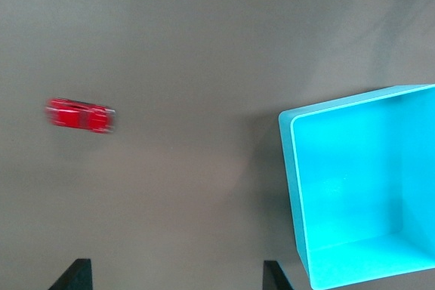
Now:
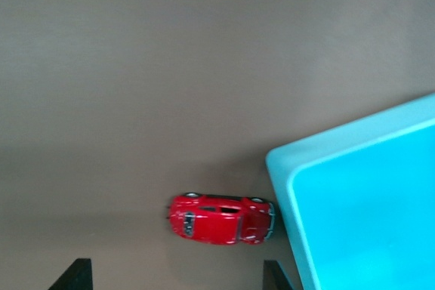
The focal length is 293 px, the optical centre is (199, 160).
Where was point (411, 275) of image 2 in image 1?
[356, 200]
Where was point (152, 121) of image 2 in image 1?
[217, 84]
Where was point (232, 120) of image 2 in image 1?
[263, 90]
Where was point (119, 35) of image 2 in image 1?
[207, 32]
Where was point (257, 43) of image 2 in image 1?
[285, 46]
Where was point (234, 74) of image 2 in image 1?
[269, 63]
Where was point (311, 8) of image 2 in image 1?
[319, 30]
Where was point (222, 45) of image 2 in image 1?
[265, 45]
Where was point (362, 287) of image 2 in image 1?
[326, 203]
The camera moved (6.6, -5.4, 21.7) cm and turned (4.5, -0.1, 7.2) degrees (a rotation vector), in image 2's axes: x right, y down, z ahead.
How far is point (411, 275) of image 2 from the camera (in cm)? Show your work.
In image 1: (356, 200)
Lens distortion: small
Corrected for the turn = (356, 200) rotated by (-4.5, 0.1, -7.2) degrees = (364, 203)
Shift in y = 203 - 275 = -72 px
Pixels from centre = 203 - 160 = 43 px
Depth = (focal length * move down - pixels from centre * move ahead) / shift = (293 * (-5.4) - 43 * 21.7) / (-72) = (-1582.2 - 933.1) / (-72) = -2515.3 / (-72) = 34.9 cm
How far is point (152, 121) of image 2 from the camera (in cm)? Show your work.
In image 1: (217, 84)
Lens distortion: small
Corrected for the turn = (217, 84) rotated by (-4.5, 0.1, -7.2) degrees = (209, 106)
Shift in x = 209 - 152 = 57 px
Pixels from centre = 209 - 199 = 10 px
Depth = (focal length * move right - pixels from centre * move ahead) / shift = (293 * 6.6 - 10 * 21.7) / 57 = (1933.8 - 217) / 57 = 1716.8 / 57 = 30.1 cm
